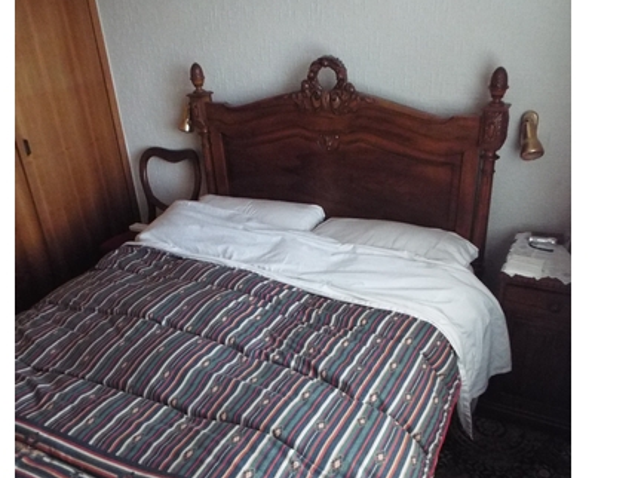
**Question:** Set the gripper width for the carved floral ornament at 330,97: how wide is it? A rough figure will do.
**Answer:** Approx. 0.3 m

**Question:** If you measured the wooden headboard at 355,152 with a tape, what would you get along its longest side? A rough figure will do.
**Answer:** Approx. 1.3 m

